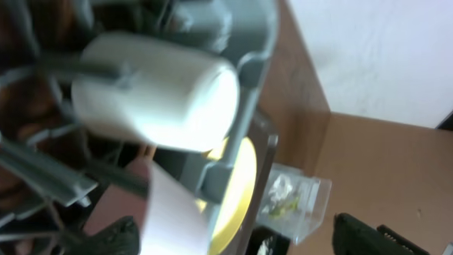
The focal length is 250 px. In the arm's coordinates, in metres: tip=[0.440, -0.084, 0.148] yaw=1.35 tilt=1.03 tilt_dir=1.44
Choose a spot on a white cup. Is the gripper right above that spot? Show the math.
White cup: pixel (172, 112)
Going straight down, the gripper lands at: (45, 146)
Error right in the image ≈ 0.032 m
Error up in the image ≈ 0.030 m
Image right, in the arm's axes = (cos(yaw), sin(yaw)) = (cos(1.35), sin(1.35)) = (0.219, 0.976)
Image up, in the arm's axes = (-sin(yaw), cos(yaw)) = (-0.976, 0.219)
Move = error right × image right + error up × image up = 0.032 × (0.219, 0.976) + 0.030 × (-0.976, 0.219) = (-0.022, 0.038) m
New position = tip + move = (0.440, -0.084) + (-0.022, 0.038) = (0.418, -0.046) m
Length of the move = √((-0.022)² + 0.038²) = 0.044 m
Lined up (within 0.02 m)? 0.044 ≥ 0.02, so no
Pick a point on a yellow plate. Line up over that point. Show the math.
Yellow plate: pixel (239, 192)
Going straight down, the gripper lands at: (45, 146)
Error right in the image ≈ 0.252 m
Error up in the image ≈ -0.174 m
Image right, in the arm's axes = (cos(yaw), sin(yaw)) = (cos(1.35), sin(1.35)) = (0.219, 0.976)
Image up, in the arm's axes = (-sin(yaw), cos(yaw)) = (-0.976, 0.219)
Move = error right × image right + error up × image up = 0.252 × (0.219, 0.976) + (-0.174) × (-0.976, 0.219) = (0.225, 0.208) m
New position = tip + move = (0.440, -0.084) + (0.225, 0.208) = (0.665, 0.124) m
Length of the move = √(0.225² + 0.208²) = 0.306 m
Lined up before the move (within 0.02 m)? 0.306 ≥ 0.02, so no
